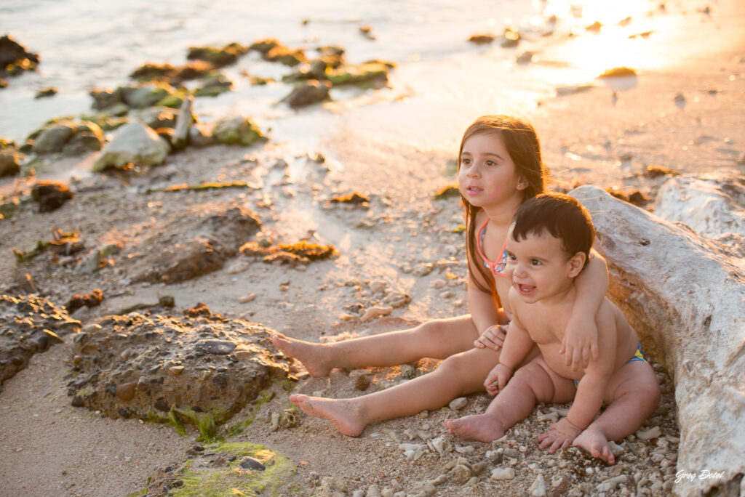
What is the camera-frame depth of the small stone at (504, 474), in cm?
264.1
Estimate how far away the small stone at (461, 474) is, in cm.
267.2
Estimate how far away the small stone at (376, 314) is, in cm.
412.5
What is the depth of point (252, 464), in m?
2.80
